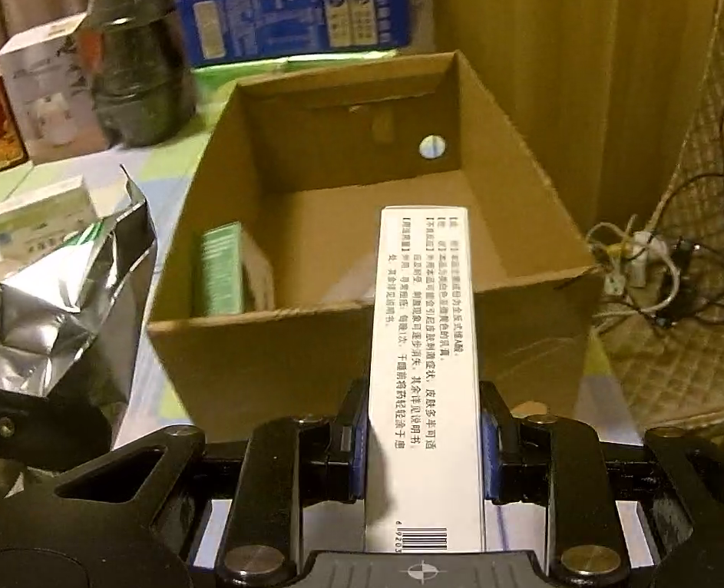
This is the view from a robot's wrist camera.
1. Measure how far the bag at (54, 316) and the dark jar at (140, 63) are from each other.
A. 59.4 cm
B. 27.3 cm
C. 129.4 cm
A
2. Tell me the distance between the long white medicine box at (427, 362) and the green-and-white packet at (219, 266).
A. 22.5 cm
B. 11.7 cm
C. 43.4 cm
A
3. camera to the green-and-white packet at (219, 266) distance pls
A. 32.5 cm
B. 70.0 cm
A
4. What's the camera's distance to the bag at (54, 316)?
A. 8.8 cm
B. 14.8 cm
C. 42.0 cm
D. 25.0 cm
B
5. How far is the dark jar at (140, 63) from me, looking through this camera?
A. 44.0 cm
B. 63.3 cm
B
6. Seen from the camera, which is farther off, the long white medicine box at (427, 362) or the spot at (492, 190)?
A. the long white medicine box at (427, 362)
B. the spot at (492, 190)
B
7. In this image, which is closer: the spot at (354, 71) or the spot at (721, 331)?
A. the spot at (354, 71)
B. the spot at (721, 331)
A
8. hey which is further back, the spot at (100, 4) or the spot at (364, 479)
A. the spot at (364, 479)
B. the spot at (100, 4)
B
